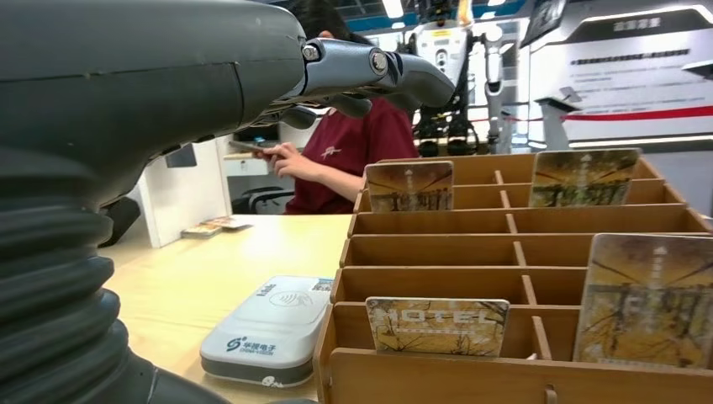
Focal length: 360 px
camera depth of pixel (561, 158): 0.195 meters
pixel (561, 158) / pixel (364, 381) distance: 0.152 meters
pixel (364, 381) distance from viewpoint: 0.153 meters
